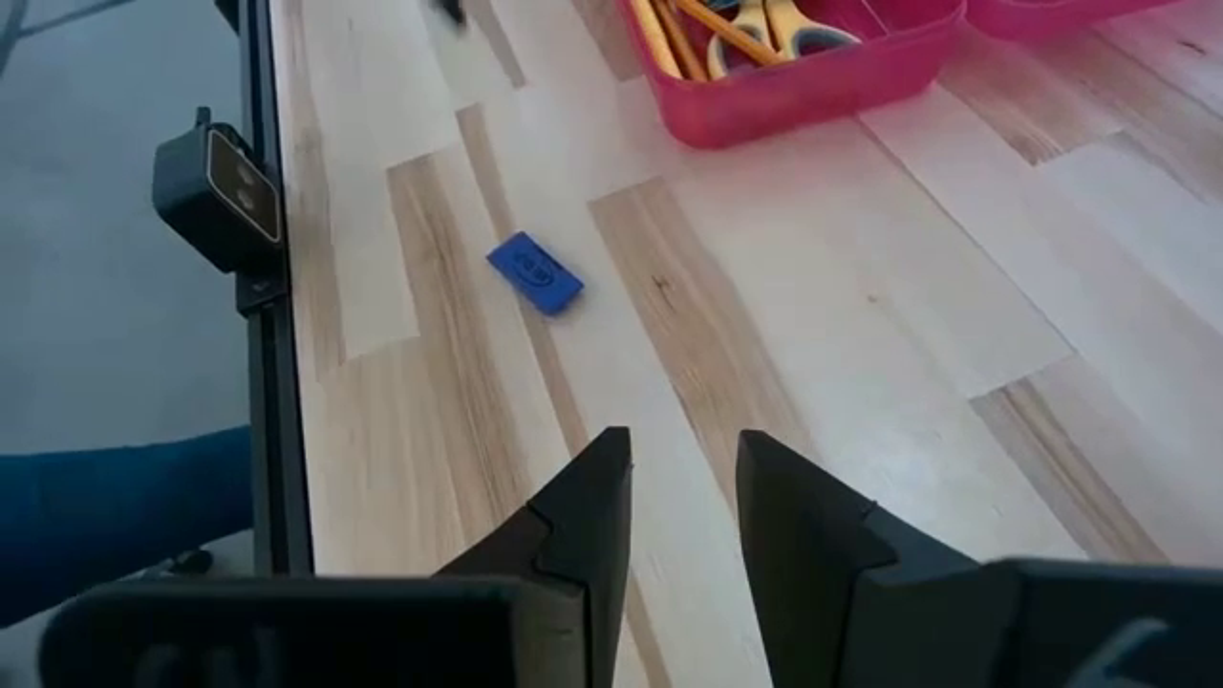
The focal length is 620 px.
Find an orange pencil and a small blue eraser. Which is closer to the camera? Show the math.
Orange pencil: pixel (677, 39), depth ≈ 30.8 cm
Small blue eraser: pixel (537, 272), depth ≈ 26.1 cm
Depths: 26.1 < 30.8
Closer to the camera: small blue eraser
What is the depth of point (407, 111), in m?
0.351
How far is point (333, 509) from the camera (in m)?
0.227
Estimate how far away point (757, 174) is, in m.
0.280
